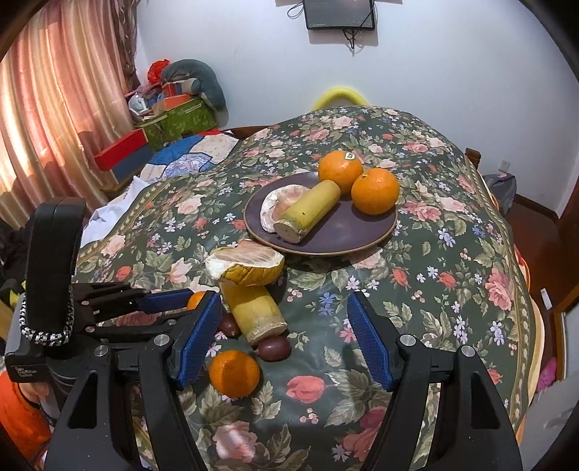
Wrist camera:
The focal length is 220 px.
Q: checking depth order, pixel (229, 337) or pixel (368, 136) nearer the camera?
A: Pixel (229, 337)
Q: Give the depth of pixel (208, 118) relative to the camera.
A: Roughly 148.2 centimetres
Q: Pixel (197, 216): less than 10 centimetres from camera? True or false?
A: False
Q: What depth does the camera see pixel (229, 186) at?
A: Roughly 35.5 centimetres
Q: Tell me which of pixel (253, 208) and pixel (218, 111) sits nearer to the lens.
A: Pixel (253, 208)
